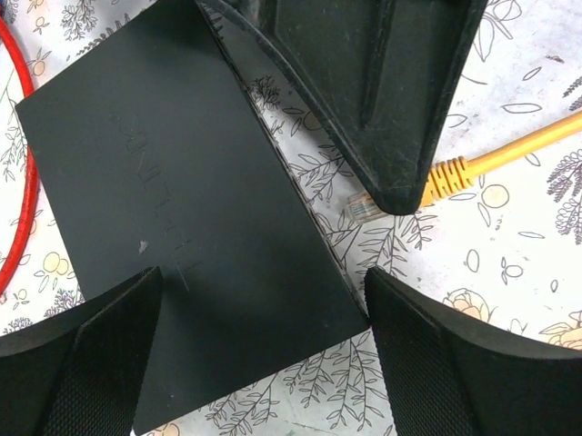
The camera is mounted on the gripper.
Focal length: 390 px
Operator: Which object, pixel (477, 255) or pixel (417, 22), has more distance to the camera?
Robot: Pixel (477, 255).
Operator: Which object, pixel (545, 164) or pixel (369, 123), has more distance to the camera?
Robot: Pixel (545, 164).
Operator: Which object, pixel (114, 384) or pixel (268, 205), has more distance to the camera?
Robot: Pixel (268, 205).
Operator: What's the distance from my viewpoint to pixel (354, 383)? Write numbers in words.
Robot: Fifteen centimetres.
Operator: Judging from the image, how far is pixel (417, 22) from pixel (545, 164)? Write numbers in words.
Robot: Eight centimetres.
